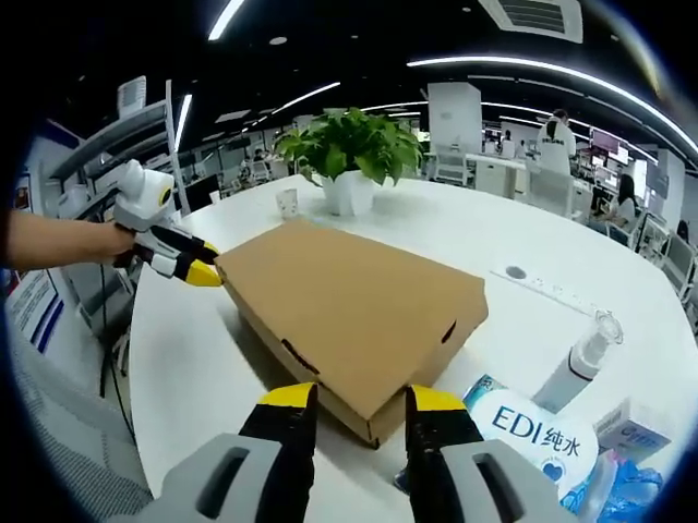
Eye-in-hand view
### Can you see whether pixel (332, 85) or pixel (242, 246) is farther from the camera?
That would be pixel (332, 85).

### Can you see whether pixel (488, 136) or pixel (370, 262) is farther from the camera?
That would be pixel (488, 136).

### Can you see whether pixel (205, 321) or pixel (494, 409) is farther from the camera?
That would be pixel (205, 321).

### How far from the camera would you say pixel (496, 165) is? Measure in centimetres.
Maybe 224.5 centimeters.

